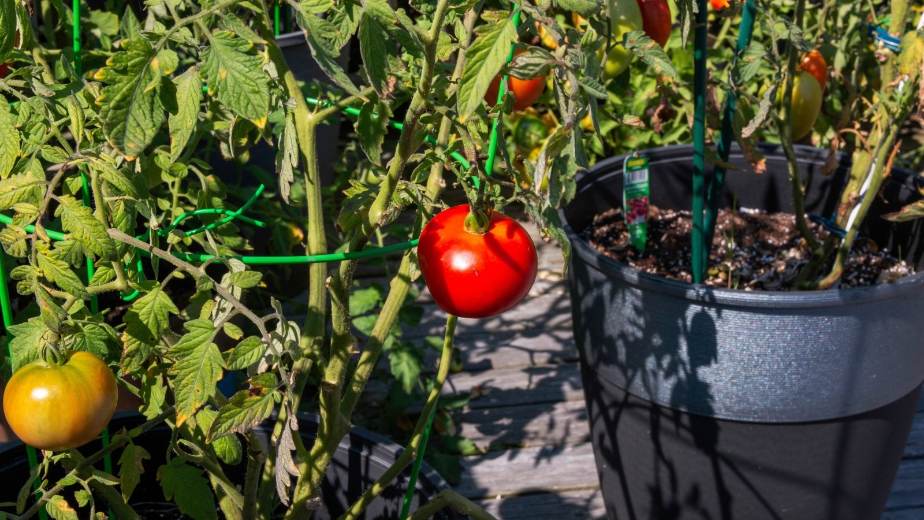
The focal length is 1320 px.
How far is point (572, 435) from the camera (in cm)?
143.7
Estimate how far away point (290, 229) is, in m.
1.405
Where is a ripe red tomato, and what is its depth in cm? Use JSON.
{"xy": [476, 264], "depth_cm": 83.7}
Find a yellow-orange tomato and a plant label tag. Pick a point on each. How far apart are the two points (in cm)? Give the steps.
Yellow-orange tomato: at (803, 104), depth ~ 123.2 cm
Plant label tag: at (636, 199), depth ~ 125.9 cm
Offset in the image plane ~ 17.6 cm
Depth offset = 125.9 - 123.2 = 2.7 cm
Straight-line distance = sqrt(offset in the image plane**2 + depth offset**2) = sqrt(17.6**2 + 2.7**2) = 17.8 cm
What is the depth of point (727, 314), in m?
1.084
